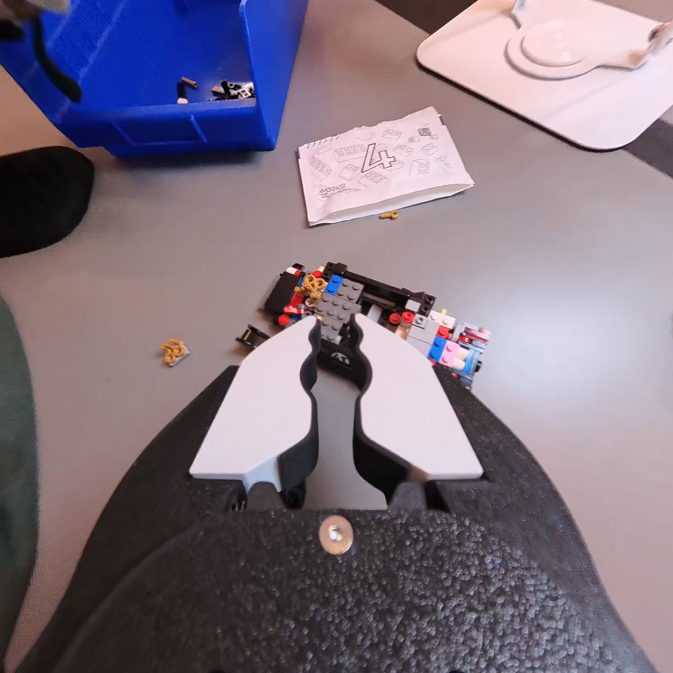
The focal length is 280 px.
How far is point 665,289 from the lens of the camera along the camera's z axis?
193 millimetres

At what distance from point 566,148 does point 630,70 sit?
103 millimetres

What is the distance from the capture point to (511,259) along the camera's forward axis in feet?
0.702

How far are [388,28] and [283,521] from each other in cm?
47.8

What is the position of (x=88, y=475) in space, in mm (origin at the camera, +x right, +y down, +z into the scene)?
(-176, 99, 201)

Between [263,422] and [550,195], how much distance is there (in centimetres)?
28.0

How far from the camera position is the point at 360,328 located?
115 mm

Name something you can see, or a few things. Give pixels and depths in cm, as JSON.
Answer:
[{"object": "blue bin", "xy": [164, 120], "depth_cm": 24.7}, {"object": "grey plate", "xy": [175, 351], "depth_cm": 21.6}, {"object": "printed paper bag", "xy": [382, 164], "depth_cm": 24.8}]

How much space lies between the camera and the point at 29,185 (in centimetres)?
28.3

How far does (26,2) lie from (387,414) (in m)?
0.329

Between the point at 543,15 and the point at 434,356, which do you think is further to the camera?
the point at 543,15

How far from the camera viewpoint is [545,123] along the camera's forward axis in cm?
24.6

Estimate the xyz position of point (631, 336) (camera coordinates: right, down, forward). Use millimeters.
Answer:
(195, 0, 186)

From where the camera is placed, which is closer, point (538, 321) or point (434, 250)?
point (538, 321)

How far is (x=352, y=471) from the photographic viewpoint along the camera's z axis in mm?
181

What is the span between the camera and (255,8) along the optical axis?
20.4cm

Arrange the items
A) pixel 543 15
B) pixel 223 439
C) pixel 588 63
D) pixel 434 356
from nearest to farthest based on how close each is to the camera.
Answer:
pixel 223 439, pixel 434 356, pixel 588 63, pixel 543 15

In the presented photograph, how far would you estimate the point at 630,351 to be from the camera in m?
0.183
